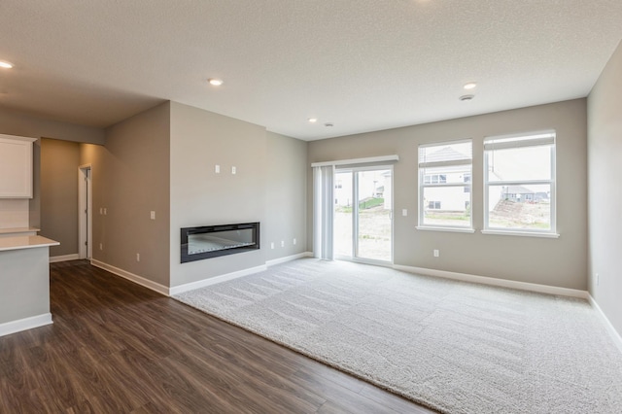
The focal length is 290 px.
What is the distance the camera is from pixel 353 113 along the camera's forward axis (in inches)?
180

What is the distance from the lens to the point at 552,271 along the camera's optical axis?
4.10 meters

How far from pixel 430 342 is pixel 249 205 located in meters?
3.55

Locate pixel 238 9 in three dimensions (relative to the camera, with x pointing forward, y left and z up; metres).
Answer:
(2.07, 0.52, 1.43)

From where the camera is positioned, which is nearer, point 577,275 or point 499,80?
point 499,80

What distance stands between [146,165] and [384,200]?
4240 mm

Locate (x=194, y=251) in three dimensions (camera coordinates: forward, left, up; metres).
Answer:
(4.28, 1.73, -0.66)

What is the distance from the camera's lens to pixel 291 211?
6.36 meters

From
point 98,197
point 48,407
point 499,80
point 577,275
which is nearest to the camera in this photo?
point 48,407

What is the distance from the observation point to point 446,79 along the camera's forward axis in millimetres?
3262

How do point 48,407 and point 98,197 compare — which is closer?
point 48,407

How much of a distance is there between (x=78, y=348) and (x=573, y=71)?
562cm

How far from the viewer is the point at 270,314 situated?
3.32 meters

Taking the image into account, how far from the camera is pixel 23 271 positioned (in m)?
2.93

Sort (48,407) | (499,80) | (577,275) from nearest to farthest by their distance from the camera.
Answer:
(48,407) < (499,80) < (577,275)

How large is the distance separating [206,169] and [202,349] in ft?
8.89

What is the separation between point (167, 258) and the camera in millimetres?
4000

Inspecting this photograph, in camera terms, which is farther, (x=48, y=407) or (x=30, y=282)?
(x=30, y=282)

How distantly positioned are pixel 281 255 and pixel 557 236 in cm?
464

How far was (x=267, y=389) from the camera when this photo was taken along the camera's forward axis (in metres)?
2.03

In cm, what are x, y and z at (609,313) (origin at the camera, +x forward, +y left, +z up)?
(294, -306, -109)

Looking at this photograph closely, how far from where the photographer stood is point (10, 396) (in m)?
1.94

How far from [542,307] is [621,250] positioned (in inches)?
50.3
